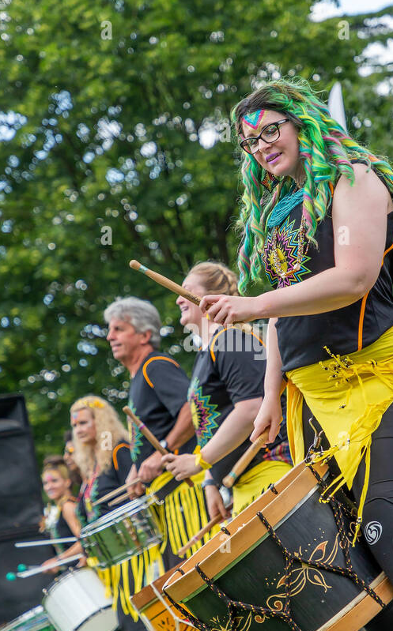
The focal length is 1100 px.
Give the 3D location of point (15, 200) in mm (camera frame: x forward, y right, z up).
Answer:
(18724, -3046, 1936)

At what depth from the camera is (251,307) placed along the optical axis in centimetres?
346

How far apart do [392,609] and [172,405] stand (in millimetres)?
2898

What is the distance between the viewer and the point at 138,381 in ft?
22.9

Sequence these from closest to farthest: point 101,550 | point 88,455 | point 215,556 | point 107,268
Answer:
point 215,556
point 101,550
point 88,455
point 107,268

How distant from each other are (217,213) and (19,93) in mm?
3923

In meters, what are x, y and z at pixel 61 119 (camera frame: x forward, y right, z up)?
(18.35, -2.22, 3.22)

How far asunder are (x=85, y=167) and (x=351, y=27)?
230 inches

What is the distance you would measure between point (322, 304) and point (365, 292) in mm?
167

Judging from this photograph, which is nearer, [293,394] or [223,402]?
[293,394]

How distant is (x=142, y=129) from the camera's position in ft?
60.7

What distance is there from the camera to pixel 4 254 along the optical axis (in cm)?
1833

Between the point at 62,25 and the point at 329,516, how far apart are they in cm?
1589

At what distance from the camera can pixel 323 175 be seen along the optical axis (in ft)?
12.4

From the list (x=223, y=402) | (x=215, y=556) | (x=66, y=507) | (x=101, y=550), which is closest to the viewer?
(x=215, y=556)

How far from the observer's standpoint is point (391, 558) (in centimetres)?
359

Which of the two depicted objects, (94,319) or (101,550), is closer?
(101,550)

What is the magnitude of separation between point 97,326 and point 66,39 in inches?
185

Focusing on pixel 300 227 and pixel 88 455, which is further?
pixel 88 455

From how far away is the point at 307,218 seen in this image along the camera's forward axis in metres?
3.82

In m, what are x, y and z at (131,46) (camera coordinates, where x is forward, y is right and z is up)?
(18.21, -1.05, 4.38)

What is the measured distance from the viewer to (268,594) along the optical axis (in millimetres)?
3663

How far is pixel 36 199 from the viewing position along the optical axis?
721 inches
